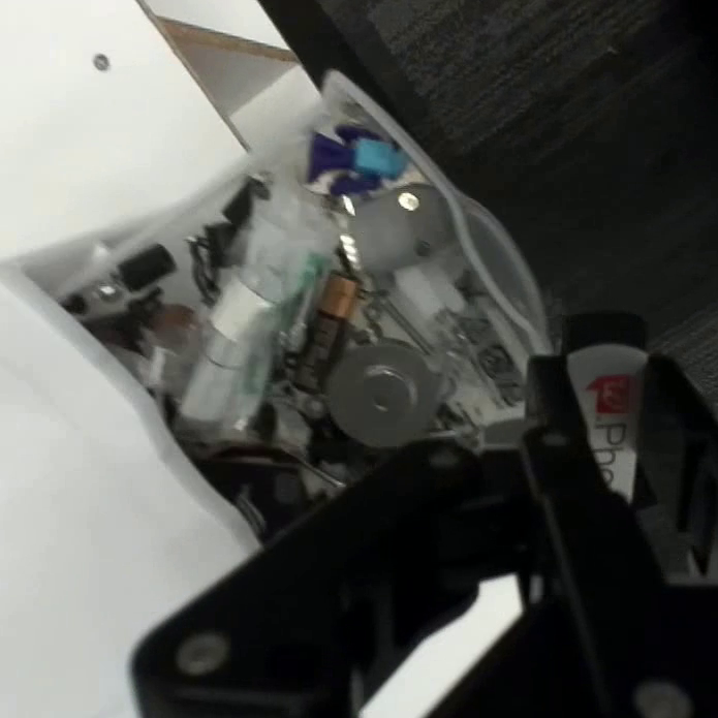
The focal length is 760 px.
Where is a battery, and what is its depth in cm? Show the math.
Pixel: (326, 337)
Edge pixels: (306, 391), (348, 276)
Span in the image = √((348 - 306)² + (391 - 276)²) = 122 px
True span ≈ 5.0 cm
Distance from the camera = focal length · true span / span in the image = 760 · 5.0 / 122 = 31.1 cm
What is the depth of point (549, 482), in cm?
11.0
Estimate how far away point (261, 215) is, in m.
0.267
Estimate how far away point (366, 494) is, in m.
0.109
